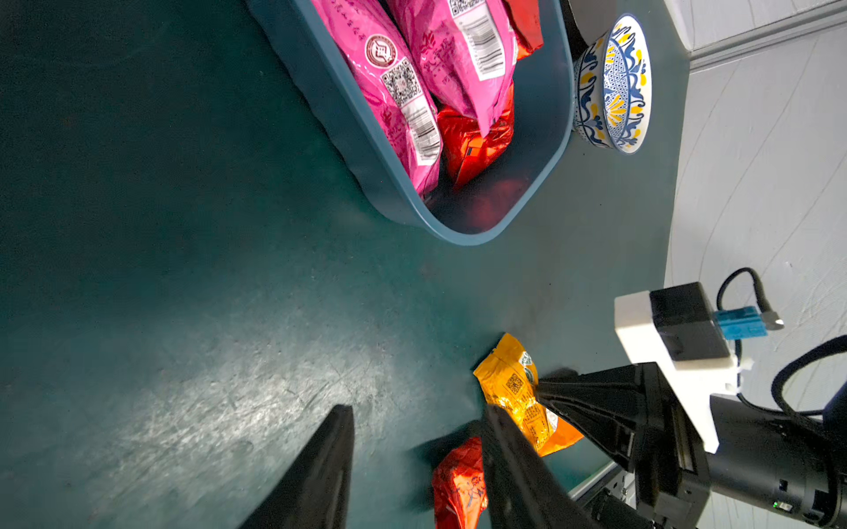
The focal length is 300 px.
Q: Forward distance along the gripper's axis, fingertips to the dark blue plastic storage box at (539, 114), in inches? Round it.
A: 6 inches
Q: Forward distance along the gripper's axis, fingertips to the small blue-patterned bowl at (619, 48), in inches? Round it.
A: 12 inches
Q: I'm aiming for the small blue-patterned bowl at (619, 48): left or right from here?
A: right
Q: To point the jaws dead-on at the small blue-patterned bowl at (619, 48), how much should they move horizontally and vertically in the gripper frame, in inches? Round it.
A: right 8 inches, up 5 inches
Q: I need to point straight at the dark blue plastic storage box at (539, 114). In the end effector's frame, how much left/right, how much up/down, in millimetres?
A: right 83 millimetres, up 79 millimetres
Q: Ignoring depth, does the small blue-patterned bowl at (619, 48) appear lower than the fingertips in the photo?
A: no
